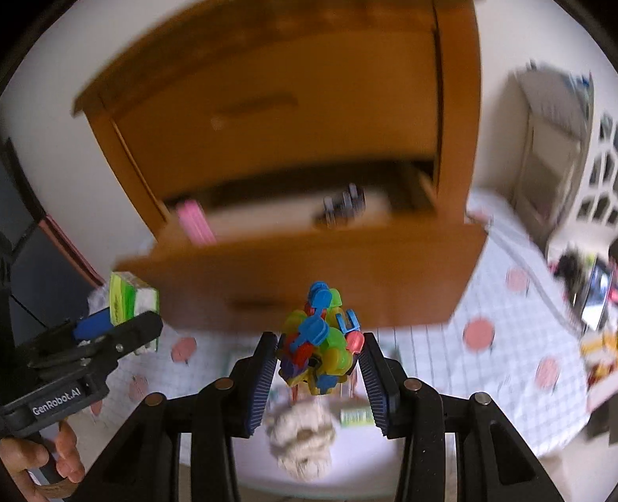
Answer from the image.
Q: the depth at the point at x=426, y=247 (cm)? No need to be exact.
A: 17 centimetres
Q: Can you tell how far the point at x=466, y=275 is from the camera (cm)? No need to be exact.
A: 18 centimetres
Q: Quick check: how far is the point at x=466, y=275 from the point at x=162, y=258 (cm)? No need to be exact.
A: 27 centimetres
